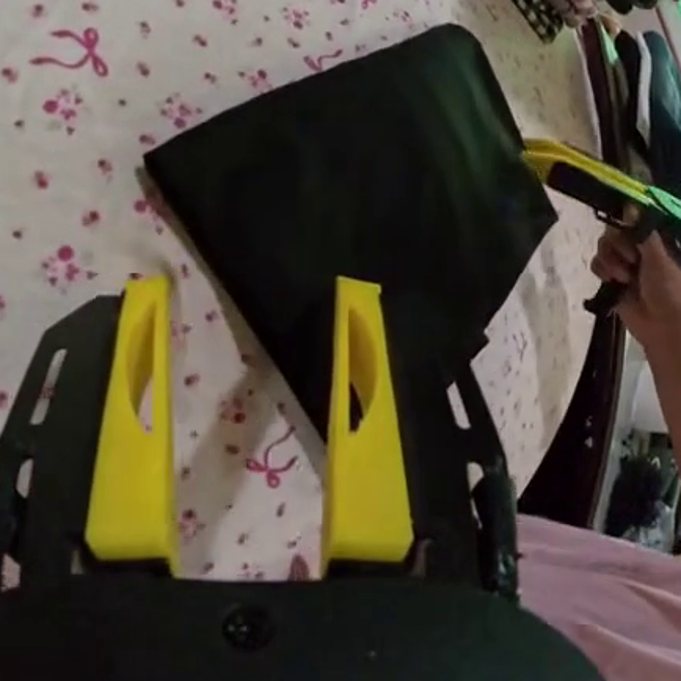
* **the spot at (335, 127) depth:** 9.6 inches
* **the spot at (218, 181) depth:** 7.8 inches
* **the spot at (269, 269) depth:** 8.6 inches
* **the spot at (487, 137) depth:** 14.1 inches
